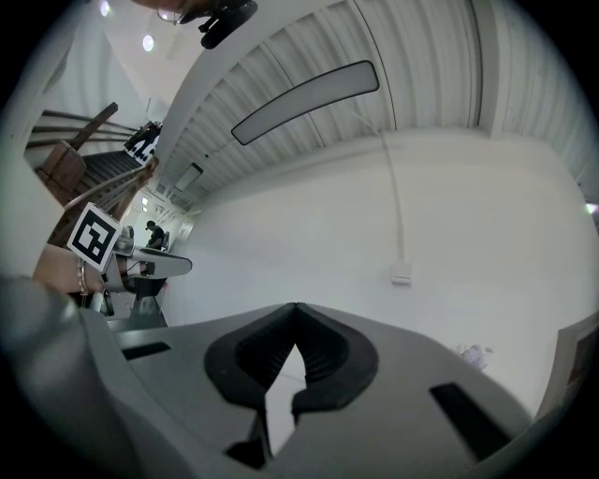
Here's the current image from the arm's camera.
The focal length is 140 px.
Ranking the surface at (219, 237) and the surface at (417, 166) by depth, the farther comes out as the surface at (219, 237).
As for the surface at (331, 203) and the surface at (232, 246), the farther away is the surface at (232, 246).
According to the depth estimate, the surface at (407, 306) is 467 mm from the camera.
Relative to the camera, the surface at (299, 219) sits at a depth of 1041 mm.
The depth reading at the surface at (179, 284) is 1765 mm.
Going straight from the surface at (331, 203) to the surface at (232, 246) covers 1049 mm.
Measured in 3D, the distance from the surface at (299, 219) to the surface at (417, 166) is 915 mm.
